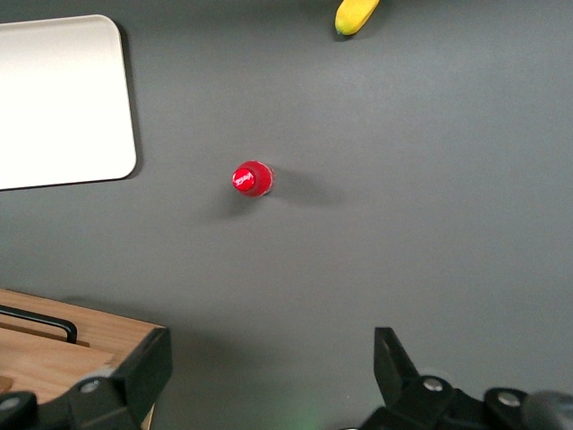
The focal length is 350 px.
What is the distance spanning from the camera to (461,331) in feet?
2.067

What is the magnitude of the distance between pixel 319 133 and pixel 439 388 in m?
0.530

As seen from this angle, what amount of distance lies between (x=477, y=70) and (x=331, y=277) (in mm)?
432

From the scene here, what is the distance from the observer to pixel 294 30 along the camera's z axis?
56.9cm

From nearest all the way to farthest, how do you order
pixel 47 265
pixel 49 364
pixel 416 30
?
pixel 49 364 < pixel 416 30 < pixel 47 265

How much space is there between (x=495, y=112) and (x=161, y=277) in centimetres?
64.9

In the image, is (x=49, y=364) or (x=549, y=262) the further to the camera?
(x=549, y=262)

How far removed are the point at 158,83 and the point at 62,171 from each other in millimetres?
226

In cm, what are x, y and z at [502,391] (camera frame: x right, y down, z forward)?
(5.6, 4.7, 9.1)

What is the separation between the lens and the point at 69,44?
565 mm

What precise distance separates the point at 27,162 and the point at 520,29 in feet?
2.841

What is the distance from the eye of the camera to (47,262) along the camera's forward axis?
0.612m

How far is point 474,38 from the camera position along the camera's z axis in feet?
1.877

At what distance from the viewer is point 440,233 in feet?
1.997

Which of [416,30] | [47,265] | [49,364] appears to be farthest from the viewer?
[47,265]

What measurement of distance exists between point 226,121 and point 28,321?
430 mm

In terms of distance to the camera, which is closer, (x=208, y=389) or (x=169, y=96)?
(x=169, y=96)

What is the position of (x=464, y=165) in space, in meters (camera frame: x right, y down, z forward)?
(0.301, -0.087, 0.595)

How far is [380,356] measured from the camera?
0.129 metres

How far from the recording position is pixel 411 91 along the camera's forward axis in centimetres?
58.1

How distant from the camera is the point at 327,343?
0.631 m

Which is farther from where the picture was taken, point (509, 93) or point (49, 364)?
point (509, 93)

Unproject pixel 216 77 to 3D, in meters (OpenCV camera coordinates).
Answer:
(-0.125, -0.231, 0.576)
